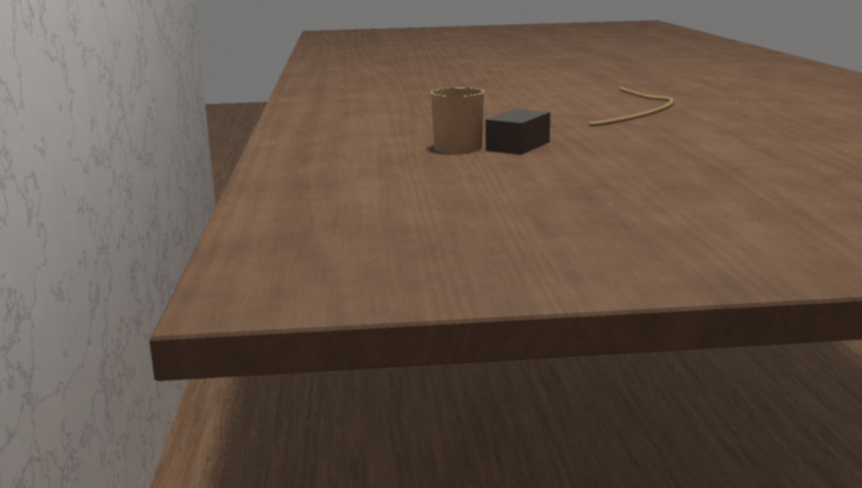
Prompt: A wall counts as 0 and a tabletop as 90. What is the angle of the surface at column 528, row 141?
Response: Approx. 0 deg.

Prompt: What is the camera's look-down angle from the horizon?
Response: Approx. 19 deg.

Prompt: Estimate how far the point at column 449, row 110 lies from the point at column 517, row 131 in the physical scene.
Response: Approx. 8cm.

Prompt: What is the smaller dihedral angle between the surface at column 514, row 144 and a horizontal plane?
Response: Approx. 90 deg.

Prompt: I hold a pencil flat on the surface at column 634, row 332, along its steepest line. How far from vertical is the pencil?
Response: Approx. 0 deg.

